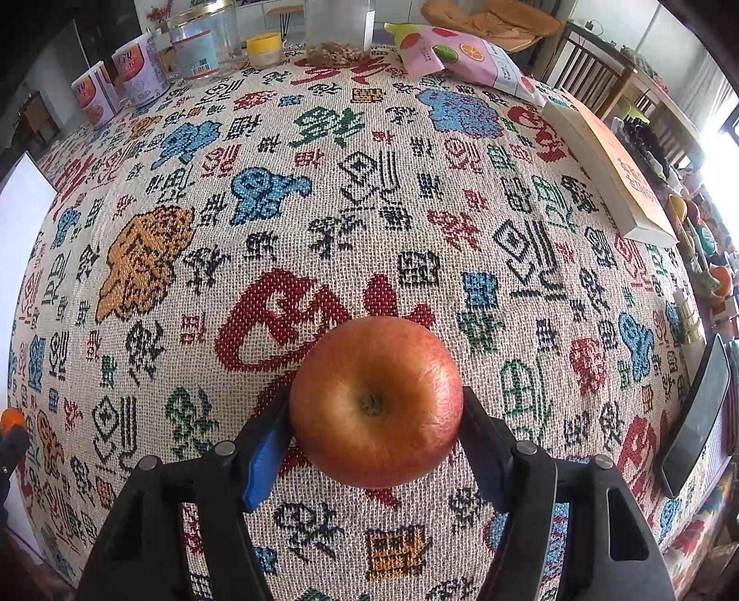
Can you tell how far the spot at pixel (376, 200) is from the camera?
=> 0.172m
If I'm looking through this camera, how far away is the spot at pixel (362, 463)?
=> 0.085m
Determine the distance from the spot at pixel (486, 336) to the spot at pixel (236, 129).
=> 0.260m
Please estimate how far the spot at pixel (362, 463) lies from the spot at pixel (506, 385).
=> 0.095m
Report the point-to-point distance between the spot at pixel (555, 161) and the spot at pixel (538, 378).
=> 0.223m
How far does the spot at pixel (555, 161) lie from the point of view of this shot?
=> 0.211m
